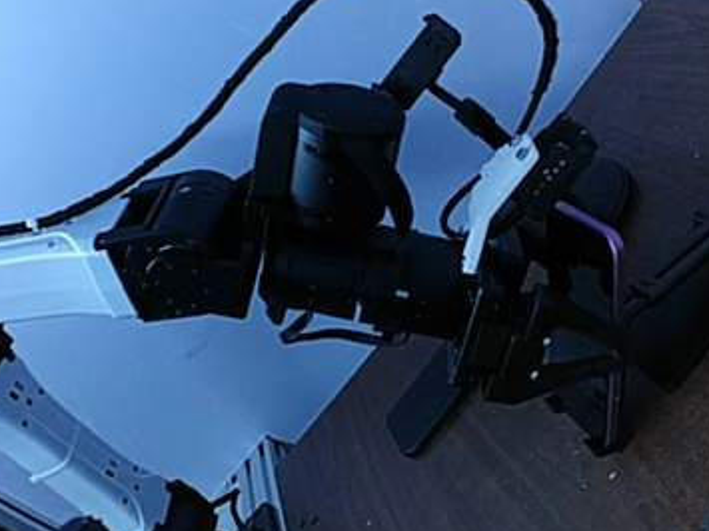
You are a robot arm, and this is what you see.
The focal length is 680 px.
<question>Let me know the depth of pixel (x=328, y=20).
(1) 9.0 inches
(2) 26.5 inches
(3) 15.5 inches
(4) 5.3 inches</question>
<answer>(2)</answer>
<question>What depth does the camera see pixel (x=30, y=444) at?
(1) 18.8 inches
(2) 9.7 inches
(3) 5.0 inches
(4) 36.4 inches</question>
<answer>(1)</answer>
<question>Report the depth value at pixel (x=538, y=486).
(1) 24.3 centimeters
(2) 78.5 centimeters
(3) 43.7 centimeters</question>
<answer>(3)</answer>
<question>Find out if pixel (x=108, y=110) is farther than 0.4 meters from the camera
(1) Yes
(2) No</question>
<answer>(1)</answer>
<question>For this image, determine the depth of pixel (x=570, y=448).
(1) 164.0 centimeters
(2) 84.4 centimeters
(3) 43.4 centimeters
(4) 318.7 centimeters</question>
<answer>(3)</answer>
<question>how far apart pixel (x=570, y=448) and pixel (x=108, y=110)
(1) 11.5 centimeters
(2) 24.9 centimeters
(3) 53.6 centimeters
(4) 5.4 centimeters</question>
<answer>(3)</answer>
